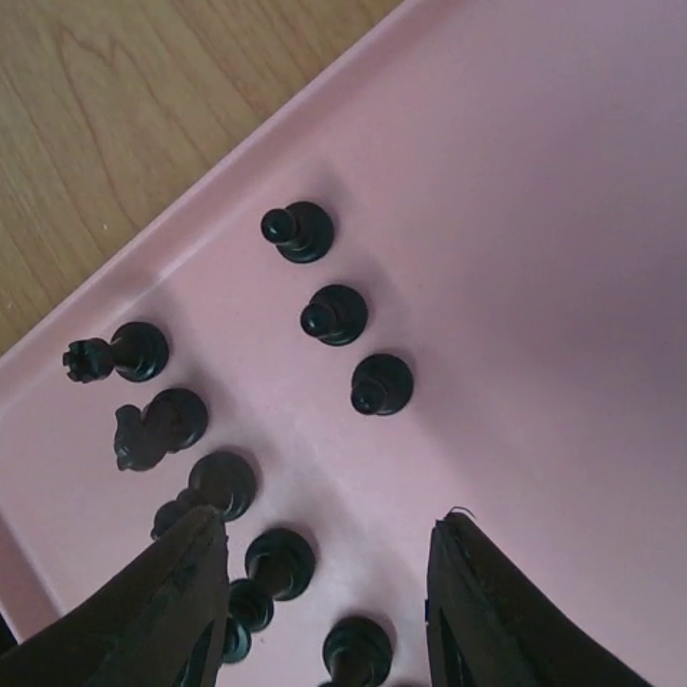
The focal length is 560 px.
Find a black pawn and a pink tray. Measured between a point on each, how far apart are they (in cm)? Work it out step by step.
Black pawn: pixel (299, 229), depth ~ 12.9 cm
Pink tray: pixel (547, 178), depth ~ 12.9 cm
Offset across the image ~ 5.8 cm
Depth offset = 12.9 - 12.9 = 0.0 cm
Total distance = sqrt(offset across the image**2 + depth offset**2) = sqrt(5.8**2 + 0.0**2) = 5.8 cm
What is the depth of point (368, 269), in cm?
14.3
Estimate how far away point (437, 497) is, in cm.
14.3
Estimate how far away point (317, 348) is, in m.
0.149
